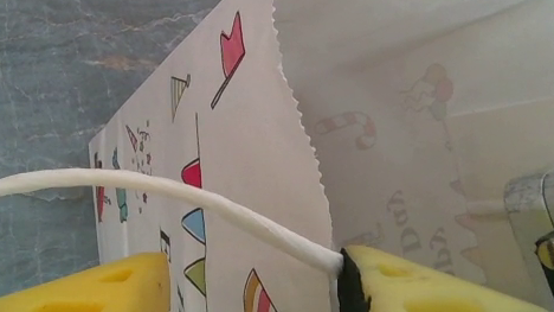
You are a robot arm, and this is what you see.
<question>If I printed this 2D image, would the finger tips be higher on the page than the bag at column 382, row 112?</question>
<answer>No.</answer>
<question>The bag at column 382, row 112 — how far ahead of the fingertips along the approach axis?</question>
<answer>Around 125 millimeters to go.</answer>
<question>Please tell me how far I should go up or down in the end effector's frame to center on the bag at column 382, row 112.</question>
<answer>Move 28 millimeters down.</answer>
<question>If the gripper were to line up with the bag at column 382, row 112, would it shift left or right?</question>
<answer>The answer is right.</answer>
